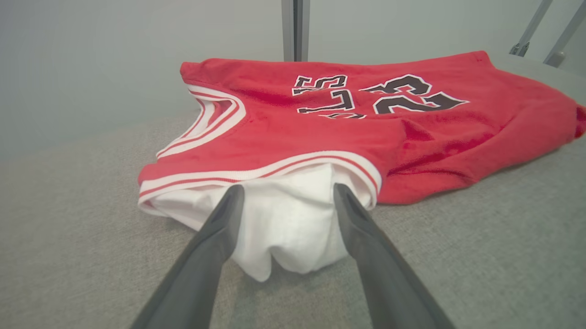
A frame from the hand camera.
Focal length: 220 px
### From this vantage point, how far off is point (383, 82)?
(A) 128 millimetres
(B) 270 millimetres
(B) 270 millimetres

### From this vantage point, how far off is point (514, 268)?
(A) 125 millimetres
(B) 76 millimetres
(A) 125 millimetres

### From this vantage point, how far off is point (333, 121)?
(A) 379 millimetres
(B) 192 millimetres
(B) 192 millimetres

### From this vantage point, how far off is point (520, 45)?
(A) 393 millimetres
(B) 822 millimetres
(B) 822 millimetres

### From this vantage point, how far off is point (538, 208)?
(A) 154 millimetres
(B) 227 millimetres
(A) 154 millimetres

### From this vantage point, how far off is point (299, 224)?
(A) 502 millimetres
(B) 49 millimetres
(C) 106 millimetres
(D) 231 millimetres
(C) 106 millimetres

